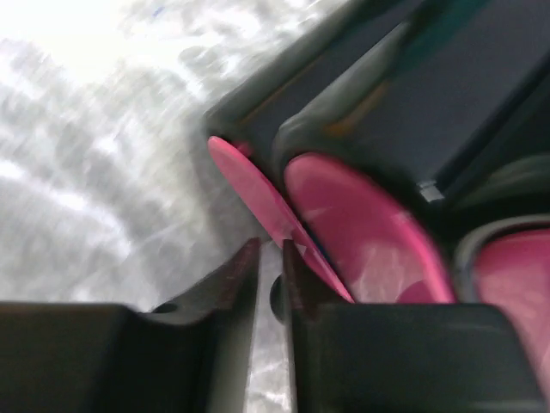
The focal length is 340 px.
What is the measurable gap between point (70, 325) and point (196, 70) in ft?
0.446

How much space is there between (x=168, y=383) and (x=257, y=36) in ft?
0.500

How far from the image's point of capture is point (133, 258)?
0.155m

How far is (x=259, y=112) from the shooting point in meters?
0.114

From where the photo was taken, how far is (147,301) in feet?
0.538

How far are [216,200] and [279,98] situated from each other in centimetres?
7.1

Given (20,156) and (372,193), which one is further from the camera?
(20,156)

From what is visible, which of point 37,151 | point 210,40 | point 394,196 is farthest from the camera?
point 210,40

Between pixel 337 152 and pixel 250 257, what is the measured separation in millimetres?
57

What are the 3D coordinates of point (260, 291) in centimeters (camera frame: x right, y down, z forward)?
(-1.2, 5.1, 20.0)

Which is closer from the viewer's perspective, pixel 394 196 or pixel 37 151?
pixel 394 196

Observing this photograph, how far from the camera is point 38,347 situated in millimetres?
32

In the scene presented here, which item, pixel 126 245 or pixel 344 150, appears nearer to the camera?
pixel 344 150

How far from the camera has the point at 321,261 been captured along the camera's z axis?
124mm

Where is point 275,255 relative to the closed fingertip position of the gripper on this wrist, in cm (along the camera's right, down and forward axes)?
(0.2, 1.1, 4.9)

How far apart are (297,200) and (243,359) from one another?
0.162 ft

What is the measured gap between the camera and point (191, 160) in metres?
0.157

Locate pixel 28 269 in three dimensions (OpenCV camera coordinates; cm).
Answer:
(-10.1, 2.6, 13.4)

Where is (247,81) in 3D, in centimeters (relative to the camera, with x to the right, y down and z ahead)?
(-1.6, -5.9, 16.1)

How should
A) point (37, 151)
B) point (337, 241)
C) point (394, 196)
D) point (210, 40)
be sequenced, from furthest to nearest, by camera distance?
point (210, 40), point (37, 151), point (337, 241), point (394, 196)

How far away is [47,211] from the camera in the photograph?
13.2cm

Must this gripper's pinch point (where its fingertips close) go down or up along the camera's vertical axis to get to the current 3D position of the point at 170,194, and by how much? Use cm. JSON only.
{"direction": "up", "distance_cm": 2.3}

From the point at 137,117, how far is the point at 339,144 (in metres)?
0.101

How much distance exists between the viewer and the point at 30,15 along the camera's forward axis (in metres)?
0.114

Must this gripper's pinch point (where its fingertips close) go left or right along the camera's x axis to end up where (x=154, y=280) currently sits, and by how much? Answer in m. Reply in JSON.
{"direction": "left", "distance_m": 0.056}

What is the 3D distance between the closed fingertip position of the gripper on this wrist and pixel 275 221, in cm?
1.8

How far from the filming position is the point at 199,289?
0.089m
